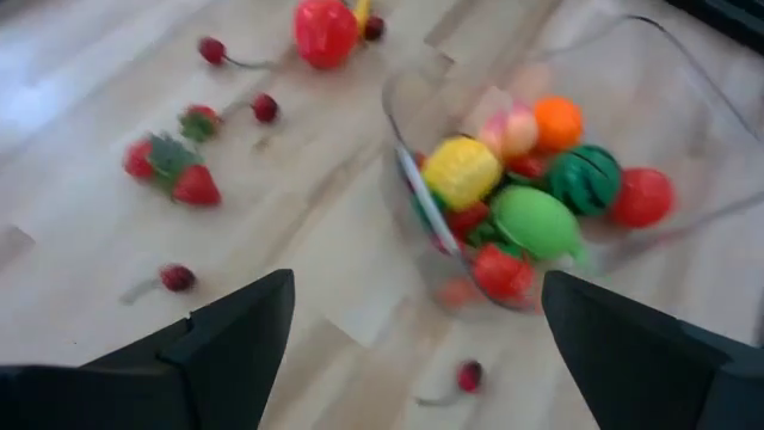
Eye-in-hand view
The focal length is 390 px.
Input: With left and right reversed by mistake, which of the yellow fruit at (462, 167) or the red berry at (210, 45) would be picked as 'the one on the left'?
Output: the yellow fruit
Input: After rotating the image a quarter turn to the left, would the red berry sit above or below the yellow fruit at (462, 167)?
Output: below
